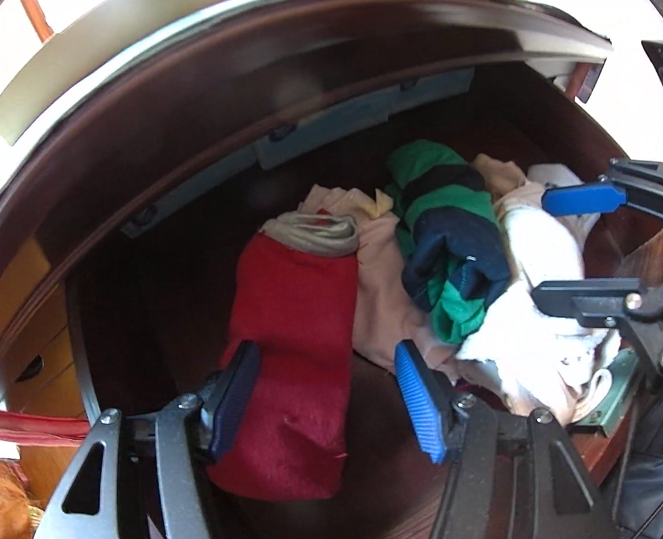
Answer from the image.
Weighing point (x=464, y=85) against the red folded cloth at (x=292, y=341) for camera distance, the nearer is the red folded cloth at (x=292, y=341).
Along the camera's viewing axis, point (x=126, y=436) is 5.5 cm out.
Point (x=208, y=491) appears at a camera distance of 4.4 cm.
